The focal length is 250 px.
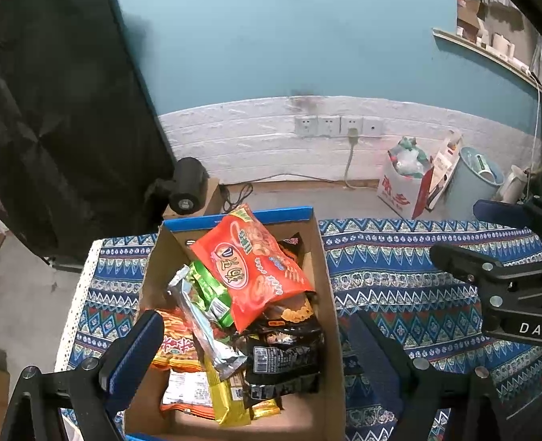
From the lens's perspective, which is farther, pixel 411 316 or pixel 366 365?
pixel 411 316

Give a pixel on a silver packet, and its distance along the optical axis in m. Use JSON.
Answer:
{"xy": [204, 318], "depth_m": 0.265}

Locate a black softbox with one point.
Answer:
(41,106)

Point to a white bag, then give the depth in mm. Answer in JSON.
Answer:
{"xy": [404, 182], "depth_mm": 744}

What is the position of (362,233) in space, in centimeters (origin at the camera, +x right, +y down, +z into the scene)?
(15.9, 1.9, 40.5)

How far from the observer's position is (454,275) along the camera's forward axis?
110mm

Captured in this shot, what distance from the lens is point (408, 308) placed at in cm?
32.2

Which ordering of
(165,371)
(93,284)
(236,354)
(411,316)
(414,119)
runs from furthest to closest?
(414,119), (93,284), (411,316), (165,371), (236,354)

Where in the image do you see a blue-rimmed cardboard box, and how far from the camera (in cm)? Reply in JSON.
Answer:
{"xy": [330, 294], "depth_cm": 24.9}

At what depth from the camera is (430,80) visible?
0.638m

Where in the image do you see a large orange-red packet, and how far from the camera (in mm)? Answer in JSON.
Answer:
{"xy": [252, 266], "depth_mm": 260}

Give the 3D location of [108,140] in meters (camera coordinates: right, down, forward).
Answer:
(-0.442, -0.236, 0.546)

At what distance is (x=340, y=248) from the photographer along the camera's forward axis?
400 mm

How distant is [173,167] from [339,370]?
0.926 metres

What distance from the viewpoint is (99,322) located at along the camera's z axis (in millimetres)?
344

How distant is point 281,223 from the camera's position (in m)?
0.348

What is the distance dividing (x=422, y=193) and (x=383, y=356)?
871 mm

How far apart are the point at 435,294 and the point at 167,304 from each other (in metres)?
0.432

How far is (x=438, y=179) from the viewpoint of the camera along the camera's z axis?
2.686ft

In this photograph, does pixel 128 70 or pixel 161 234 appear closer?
pixel 161 234

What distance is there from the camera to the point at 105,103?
1.650 feet

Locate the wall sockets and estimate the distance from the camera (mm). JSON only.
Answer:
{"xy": [336, 125], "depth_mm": 835}

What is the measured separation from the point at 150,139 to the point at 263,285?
748mm
